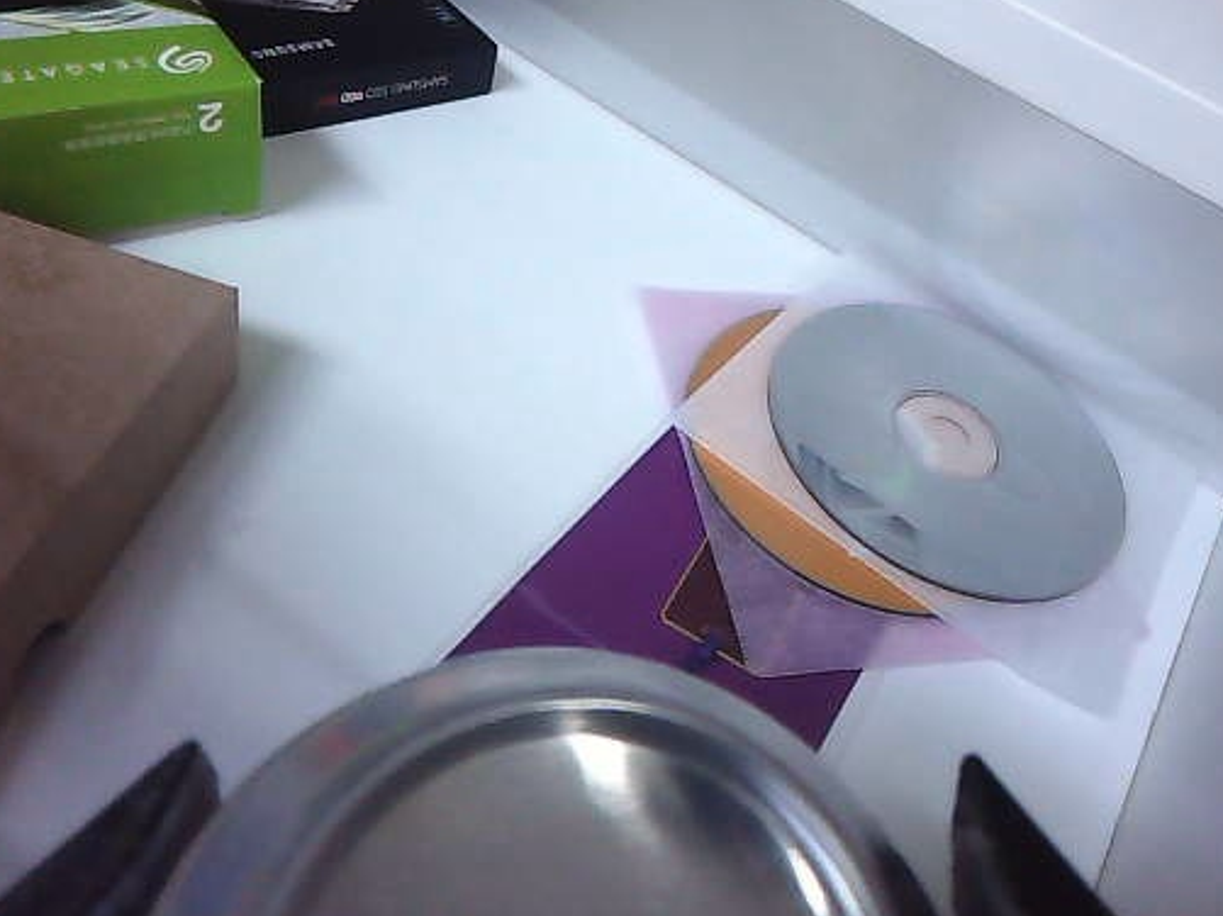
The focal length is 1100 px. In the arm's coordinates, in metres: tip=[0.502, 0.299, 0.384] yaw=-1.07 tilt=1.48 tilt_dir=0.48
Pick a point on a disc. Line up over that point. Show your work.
Disc: at (953, 459)
Where the gripper would land: (580, 763)
Gap right in the picture ≈ 0.124 m
Gap up in the picture ≈ 0.201 m
Picture right, in the arm's axes = (cos(yaw), sin(yaw)) = (cos(-1.07), sin(-1.07)) = (0.480, -0.877)
Picture up, in the arm's axes = (-sin(yaw), cos(yaw)) = (0.877, 0.480)
Move = gap right * picture right + gap up * picture up = 0.124 * (0.480, -0.877) + 0.201 * (0.877, 0.480) = (0.236, -0.012) m
New position = tip + move = (0.502, 0.299) + (0.236, -0.012) = (0.738, 0.287) m
Length of the move = sqrt(0.236^2 + (-0.012)^2) = 0.236 m
Lined up to begin with (within 0.02 m)? 0.236 >= 0.02, so no
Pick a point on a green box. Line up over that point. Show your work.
Green box: at (103, 115)
Where the gripper would land: (580, 763)
Gap right in the picture ≈ -0.133 m
Gap up in the picture ≈ 0.211 m
Picture right, in the arm's axes = (cos(yaw), sin(yaw)) = (cos(-1.07), sin(-1.07)) = (0.480, -0.877)
Picture up, in the arm's axes = (-sin(yaw), cos(yaw)) = (0.877, 0.480)
Move = gap right * picture right + gap up * picture up = -0.133 * (0.480, -0.877) + 0.211 * (0.877, 0.480) = (0.121, 0.218) m
New position = tip + move = (0.502, 0.299) + (0.121, 0.218) = (0.623, 0.517) m
Length of the move = sqrt(0.121^2 + 0.218^2) = 0.249 m
Lined up to begin with (within 0.02 m)? 0.249 >= 0.02, so no
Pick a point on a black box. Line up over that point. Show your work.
Black box: at (347, 37)
Where the gripper would land: (580, 763)
Gap right in the picture ≈ -0.098 m
Gap up in the picture ≈ 0.324 m
Picture right, in the arm's axes = (cos(yaw), sin(yaw)) = (cos(-1.07), sin(-1.07)) = (0.480, -0.877)
Picture up, in the arm's axes = (-sin(yaw), cos(yaw)) = (0.877, 0.480)
Move = gap right * picture right + gap up * picture up = -0.098 * (0.480, -0.877) + 0.324 * (0.877, 0.480) = (0.237, 0.241) m
New position = tip + move = (0.502, 0.299) + (0.237, 0.241) = (0.739, 0.540) m
Length of the move = sqrt(0.237^2 + 0.241^2) = 0.338 m
Lined up to begin with (within 0.02 m)? 0.338 >= 0.02, so no
